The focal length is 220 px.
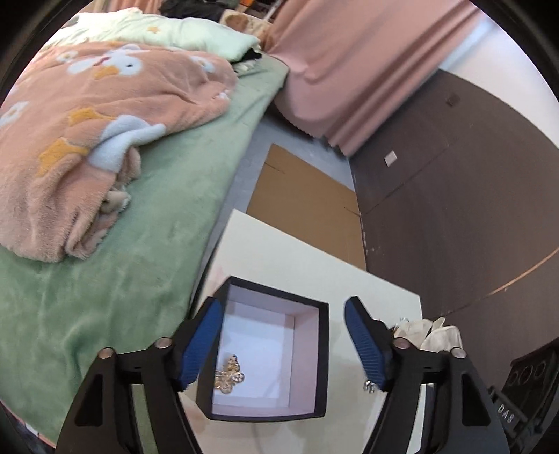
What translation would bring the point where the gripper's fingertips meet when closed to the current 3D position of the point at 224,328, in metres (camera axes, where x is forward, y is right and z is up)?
(0.060, -0.054, -0.048)

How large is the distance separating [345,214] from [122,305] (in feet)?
3.86

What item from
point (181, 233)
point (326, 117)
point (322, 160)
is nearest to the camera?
point (181, 233)

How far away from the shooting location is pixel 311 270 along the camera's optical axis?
0.29 m

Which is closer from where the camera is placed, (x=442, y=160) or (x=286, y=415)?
(x=286, y=415)

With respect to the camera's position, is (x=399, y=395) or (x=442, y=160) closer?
(x=399, y=395)

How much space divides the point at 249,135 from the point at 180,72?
203mm

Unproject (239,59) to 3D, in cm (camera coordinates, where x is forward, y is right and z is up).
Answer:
(50.9, -13.7, 60.4)

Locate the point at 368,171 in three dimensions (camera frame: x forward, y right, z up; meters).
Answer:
(1.329, 0.596, 0.483)

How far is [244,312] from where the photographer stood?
209 mm

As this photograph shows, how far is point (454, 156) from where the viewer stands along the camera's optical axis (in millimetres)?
705

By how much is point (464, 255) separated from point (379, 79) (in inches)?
45.81

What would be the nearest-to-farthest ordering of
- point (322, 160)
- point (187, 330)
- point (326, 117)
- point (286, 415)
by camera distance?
point (187, 330)
point (286, 415)
point (326, 117)
point (322, 160)

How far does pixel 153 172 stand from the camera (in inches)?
9.12

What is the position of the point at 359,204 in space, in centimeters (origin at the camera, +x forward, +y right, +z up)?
(130.4, 50.0, 24.3)

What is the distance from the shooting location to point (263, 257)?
258 millimetres

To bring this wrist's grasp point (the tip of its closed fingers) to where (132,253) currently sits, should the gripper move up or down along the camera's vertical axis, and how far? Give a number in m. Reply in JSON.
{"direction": "up", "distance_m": 0.024}

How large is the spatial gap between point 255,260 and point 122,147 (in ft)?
0.67

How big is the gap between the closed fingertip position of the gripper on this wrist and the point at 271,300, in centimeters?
6.9

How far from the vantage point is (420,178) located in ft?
2.93

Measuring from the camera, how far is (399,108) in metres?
1.19

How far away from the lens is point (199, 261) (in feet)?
0.74

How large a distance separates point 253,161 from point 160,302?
966 mm

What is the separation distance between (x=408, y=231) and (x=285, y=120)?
1.17m

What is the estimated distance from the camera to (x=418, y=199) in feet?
2.86

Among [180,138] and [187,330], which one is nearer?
[187,330]

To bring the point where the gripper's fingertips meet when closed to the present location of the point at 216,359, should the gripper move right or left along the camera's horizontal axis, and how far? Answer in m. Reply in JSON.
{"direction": "left", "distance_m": 0.045}
